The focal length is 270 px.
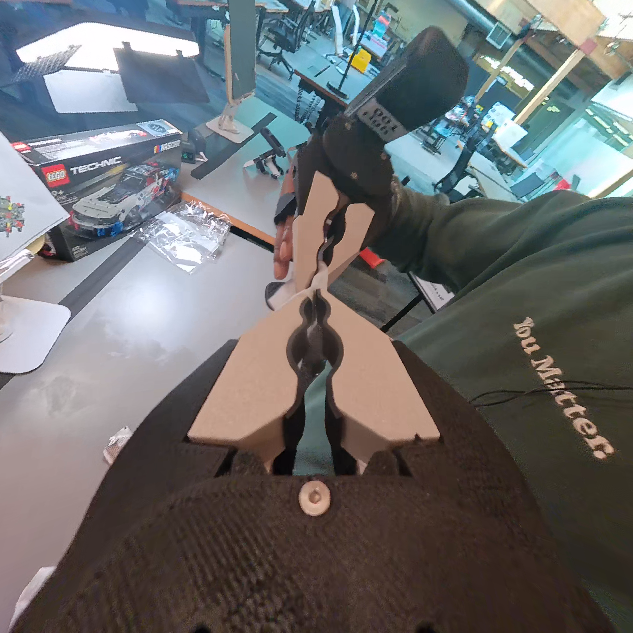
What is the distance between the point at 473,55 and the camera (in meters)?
4.777

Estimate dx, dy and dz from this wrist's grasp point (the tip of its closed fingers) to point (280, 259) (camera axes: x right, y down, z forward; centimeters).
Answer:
(-3.2, -3.6, 8.2)

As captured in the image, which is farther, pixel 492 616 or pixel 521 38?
pixel 521 38

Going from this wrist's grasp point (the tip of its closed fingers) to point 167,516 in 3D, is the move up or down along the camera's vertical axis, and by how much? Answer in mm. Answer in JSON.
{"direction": "down", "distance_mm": 50}

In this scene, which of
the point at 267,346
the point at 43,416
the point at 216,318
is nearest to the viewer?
the point at 267,346

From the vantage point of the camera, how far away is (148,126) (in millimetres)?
705

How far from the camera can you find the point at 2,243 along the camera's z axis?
1.529 feet

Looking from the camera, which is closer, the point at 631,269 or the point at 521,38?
the point at 631,269

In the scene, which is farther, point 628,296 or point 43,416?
point 43,416

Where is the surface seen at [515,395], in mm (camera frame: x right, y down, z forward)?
(179, 71, 238)

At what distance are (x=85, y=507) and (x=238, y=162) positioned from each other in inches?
48.55

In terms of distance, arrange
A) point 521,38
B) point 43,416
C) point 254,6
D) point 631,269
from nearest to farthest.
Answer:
point 631,269
point 43,416
point 254,6
point 521,38

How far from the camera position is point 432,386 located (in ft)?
0.258

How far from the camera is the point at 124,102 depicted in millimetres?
650

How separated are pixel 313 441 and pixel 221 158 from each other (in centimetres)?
118.8

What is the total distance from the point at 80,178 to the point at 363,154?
0.679 meters

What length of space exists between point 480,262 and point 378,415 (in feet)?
1.328

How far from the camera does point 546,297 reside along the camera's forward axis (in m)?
0.271

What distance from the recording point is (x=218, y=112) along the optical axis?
3022mm

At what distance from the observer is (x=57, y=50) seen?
1.445ft

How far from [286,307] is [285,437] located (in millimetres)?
57

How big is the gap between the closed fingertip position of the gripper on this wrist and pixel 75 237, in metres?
0.793

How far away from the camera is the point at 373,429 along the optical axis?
6.7cm

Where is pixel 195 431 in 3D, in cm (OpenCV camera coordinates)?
(-3.0, 2.9, 6.6)

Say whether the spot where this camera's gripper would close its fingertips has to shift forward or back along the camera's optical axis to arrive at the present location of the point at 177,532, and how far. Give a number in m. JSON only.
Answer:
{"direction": "back", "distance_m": 0.107}

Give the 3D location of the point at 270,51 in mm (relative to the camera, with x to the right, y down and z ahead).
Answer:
(-824, -4788, 4794)

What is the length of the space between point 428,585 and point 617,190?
25.416 feet
